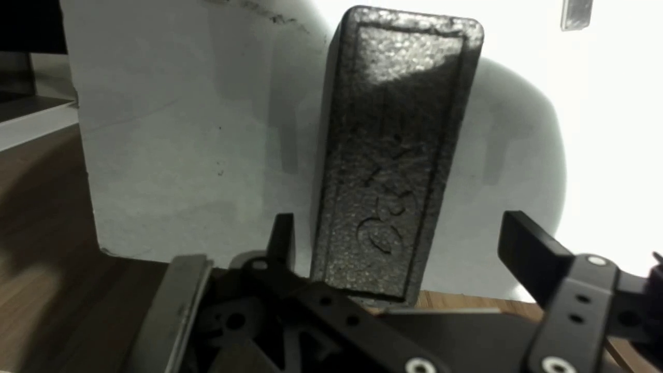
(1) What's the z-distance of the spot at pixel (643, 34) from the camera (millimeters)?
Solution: approximately 149 millimeters
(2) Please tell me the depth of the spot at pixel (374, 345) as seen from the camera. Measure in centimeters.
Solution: approximately 7.5 centimeters
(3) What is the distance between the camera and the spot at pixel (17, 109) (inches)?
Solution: approximately 38.1 inches
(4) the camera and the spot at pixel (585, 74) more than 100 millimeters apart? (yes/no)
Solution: yes
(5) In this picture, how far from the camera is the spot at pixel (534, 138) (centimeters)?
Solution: approximately 16.8 centimeters
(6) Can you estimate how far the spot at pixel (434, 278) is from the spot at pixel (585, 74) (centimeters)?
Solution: approximately 11.4 centimeters
